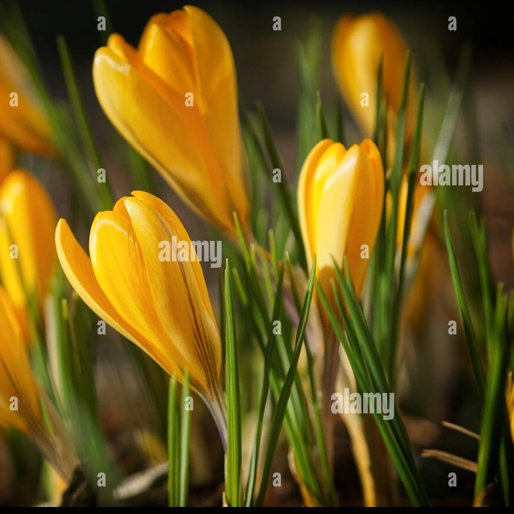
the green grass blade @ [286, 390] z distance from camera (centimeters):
12.9
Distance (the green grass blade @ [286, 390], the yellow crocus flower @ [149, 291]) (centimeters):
3.2
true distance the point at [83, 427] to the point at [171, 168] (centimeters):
6.3
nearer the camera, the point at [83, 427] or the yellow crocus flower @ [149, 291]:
yellow crocus flower @ [149, 291]
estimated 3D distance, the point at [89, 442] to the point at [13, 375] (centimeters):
3.0
